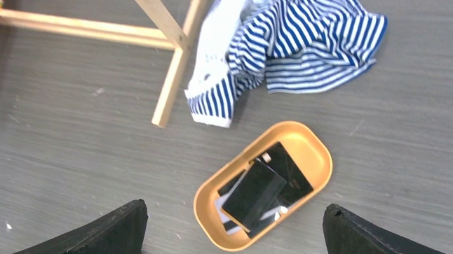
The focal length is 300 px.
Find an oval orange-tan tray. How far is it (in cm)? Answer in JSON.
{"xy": [308, 152], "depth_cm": 42.0}
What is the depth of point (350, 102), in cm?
42.1
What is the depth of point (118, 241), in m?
0.115
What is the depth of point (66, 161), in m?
0.531
